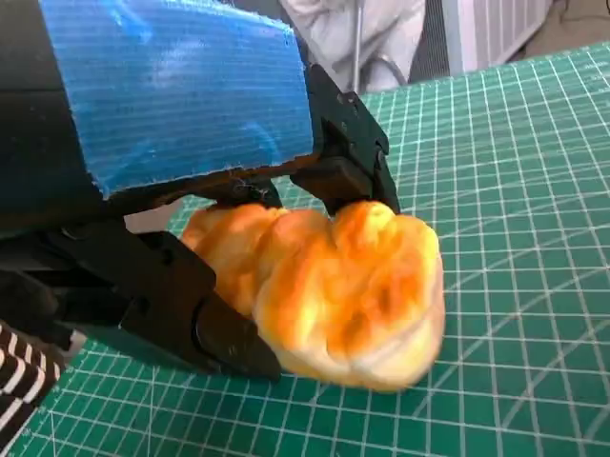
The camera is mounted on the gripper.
[request] Check whether the distance from the camera to pixel x=481, y=128 exceeds 10 centimetres.
[reply] Yep.
[request] Give the depth of the golden bread roll at pixel x=333, y=286 relative to the camera. In cm, please. Leave out the unit. Write "can't see it" for anything that's not in the picture.
[reply] 13.1
